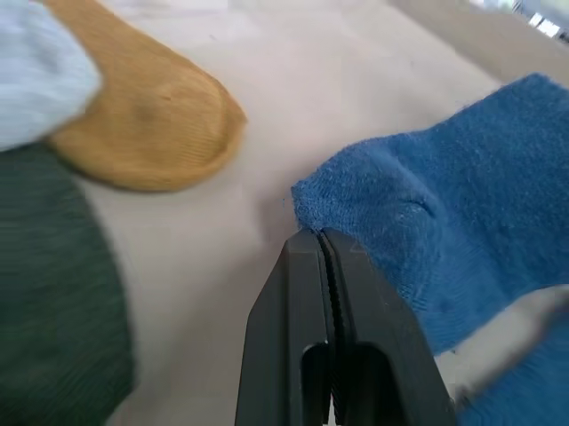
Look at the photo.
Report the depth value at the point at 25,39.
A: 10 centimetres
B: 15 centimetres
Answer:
A
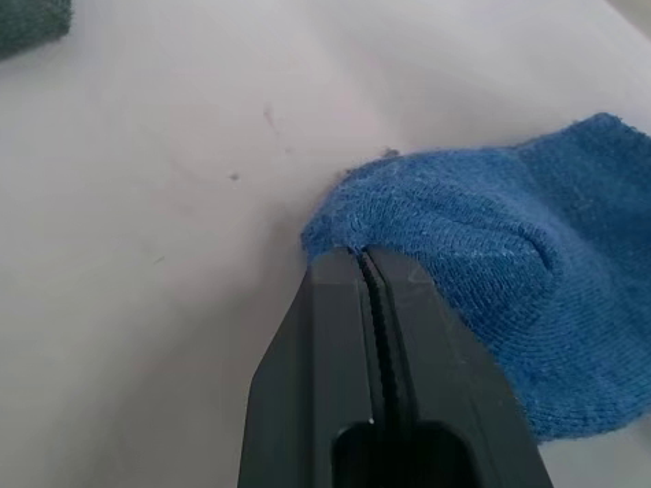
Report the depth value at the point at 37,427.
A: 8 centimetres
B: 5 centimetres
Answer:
A
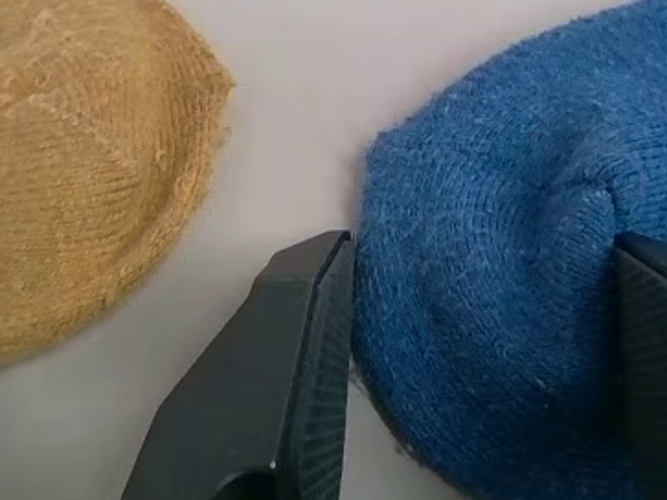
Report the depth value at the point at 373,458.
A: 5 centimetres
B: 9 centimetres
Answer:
B
